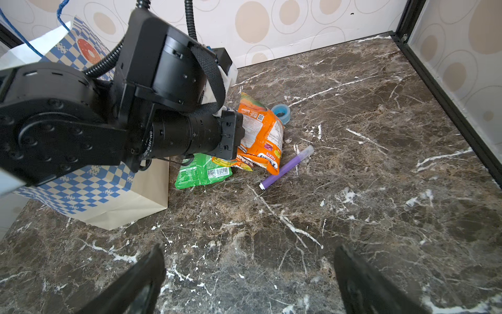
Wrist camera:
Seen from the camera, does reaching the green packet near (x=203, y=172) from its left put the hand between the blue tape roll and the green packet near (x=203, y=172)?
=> No.
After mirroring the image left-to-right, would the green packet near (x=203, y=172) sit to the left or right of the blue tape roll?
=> Right.
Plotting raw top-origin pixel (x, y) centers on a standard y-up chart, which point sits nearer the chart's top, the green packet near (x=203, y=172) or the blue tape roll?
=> The green packet.
